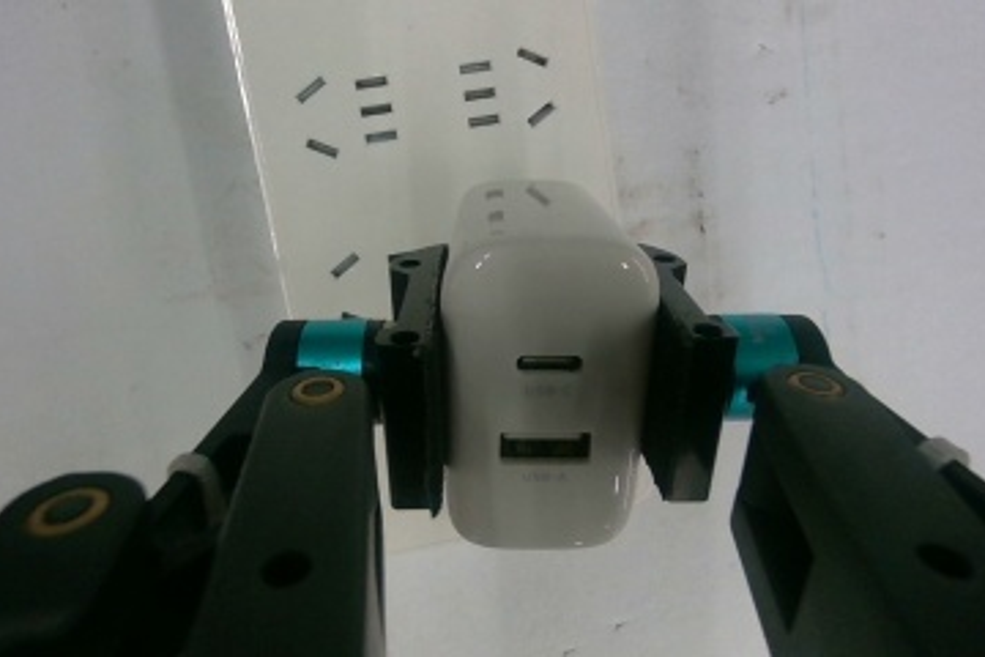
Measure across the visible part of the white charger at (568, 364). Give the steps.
Real size: about 3.0 cm
Edges: (450, 364), (647, 364)
Size in pixels = 647 - 450 = 197 px
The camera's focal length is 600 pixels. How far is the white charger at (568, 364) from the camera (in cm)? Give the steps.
Distance from the camera = focal length * real size / size in pixels = 600 * 3.0 / 197 = 9.1 cm
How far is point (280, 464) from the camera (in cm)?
6.1
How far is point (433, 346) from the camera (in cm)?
8.5
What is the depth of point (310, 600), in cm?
4.6
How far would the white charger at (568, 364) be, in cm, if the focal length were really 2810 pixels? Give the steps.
Distance from the camera = focal length * real size / size in pixels = 2810 * 3.0 / 197 = 42.8 cm
